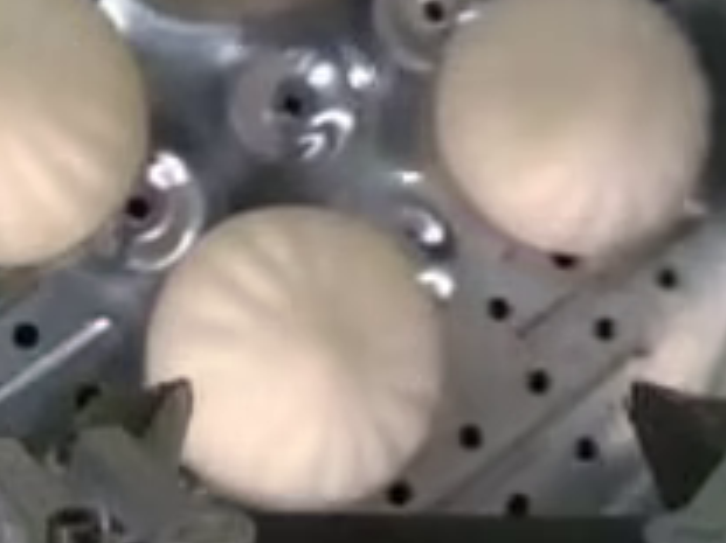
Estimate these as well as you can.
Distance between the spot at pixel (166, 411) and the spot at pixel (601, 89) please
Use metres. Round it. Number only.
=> 0.14
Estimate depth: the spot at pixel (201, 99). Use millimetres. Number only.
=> 320
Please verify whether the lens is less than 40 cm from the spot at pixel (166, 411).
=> yes
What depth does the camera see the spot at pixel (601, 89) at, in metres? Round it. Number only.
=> 0.29
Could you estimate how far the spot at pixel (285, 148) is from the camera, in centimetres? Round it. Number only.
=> 32
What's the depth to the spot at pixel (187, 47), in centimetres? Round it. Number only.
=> 32
